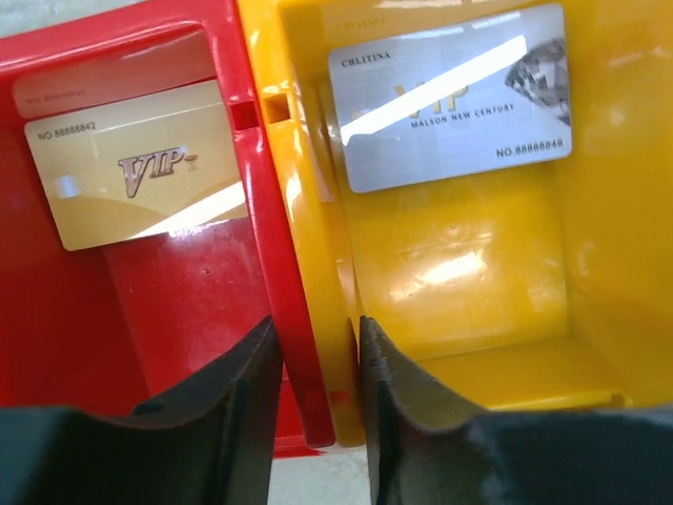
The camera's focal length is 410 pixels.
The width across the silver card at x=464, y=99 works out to 0.052 meters.
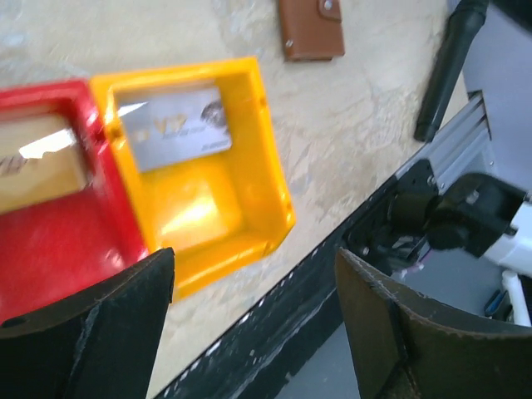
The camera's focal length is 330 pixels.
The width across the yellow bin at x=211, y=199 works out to 0.115 meters.
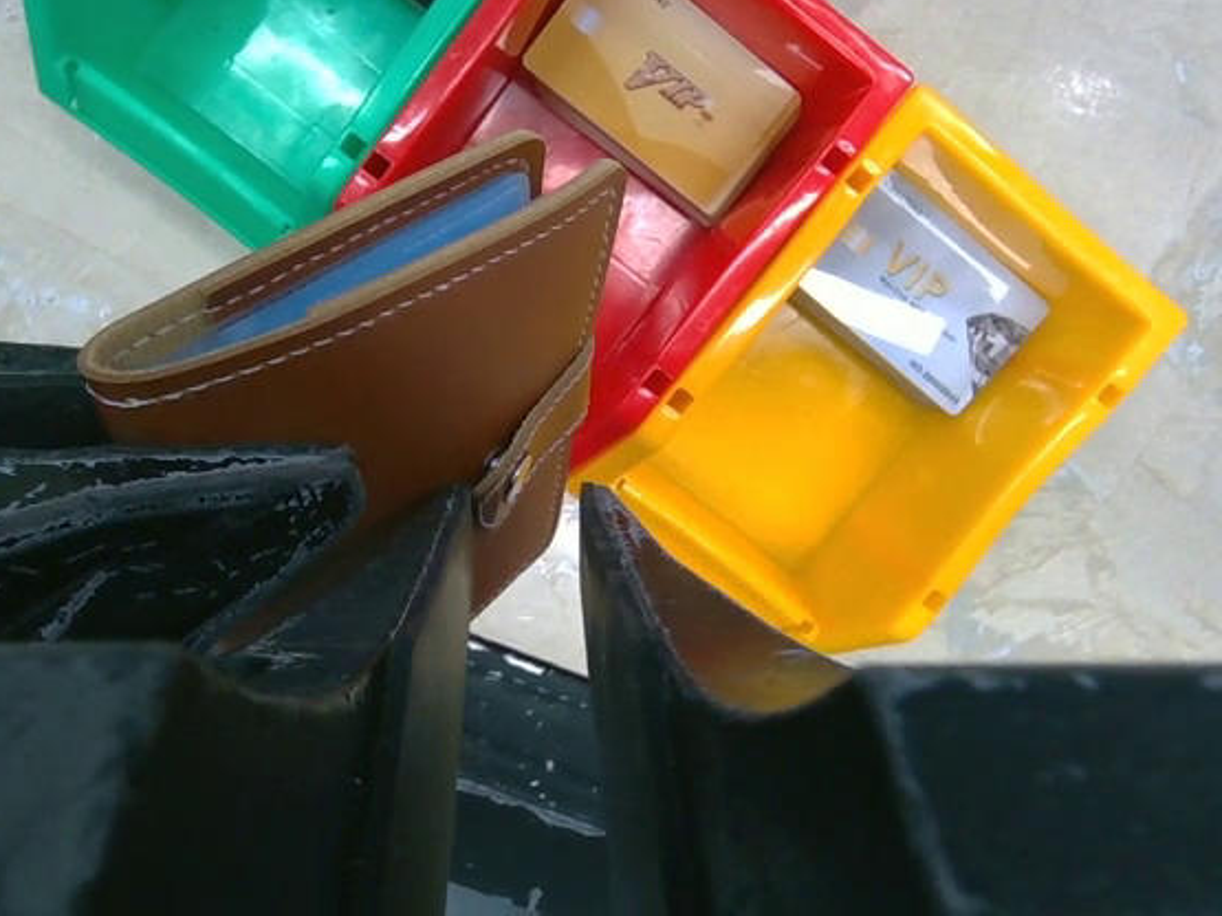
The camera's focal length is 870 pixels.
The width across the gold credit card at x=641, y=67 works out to 0.055 meters.
